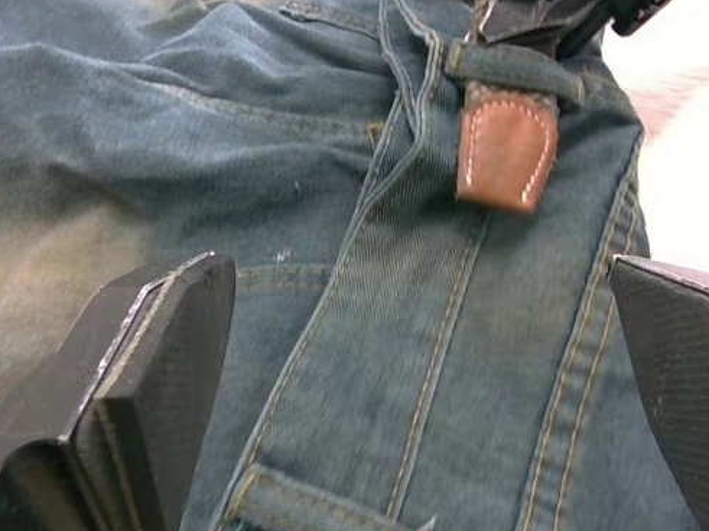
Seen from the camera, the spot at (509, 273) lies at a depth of 16.9 centimetres.
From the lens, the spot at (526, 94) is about 17.7 centimetres away.
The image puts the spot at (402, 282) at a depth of 16.5 centimetres.
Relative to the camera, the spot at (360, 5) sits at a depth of 23.3 centimetres.
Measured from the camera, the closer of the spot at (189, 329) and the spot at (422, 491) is the spot at (189, 329).
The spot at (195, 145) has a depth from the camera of 17.6 centimetres.
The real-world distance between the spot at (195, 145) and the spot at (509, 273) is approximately 10.3 centimetres.
